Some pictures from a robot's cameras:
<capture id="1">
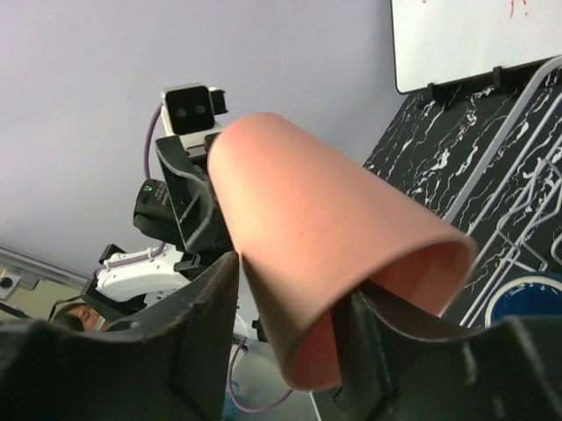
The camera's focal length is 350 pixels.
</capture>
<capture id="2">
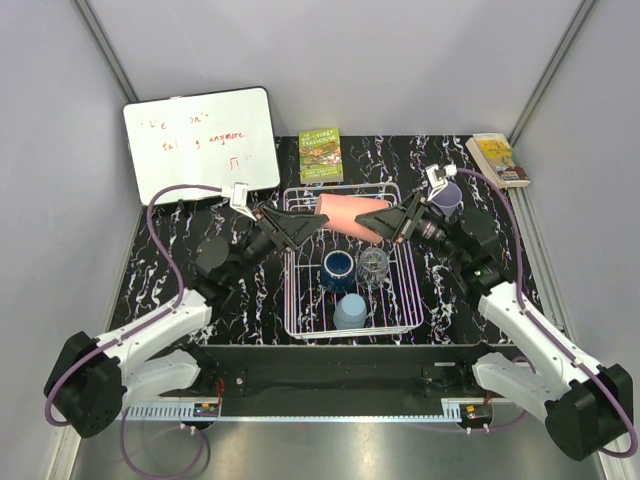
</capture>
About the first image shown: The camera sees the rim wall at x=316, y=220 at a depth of 5 in.
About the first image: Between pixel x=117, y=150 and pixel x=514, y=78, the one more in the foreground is pixel x=514, y=78.
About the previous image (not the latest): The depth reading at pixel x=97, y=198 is 30 in.
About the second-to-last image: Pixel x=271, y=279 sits 5 in from the camera.
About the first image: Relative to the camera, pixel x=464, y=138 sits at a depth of 22 in.
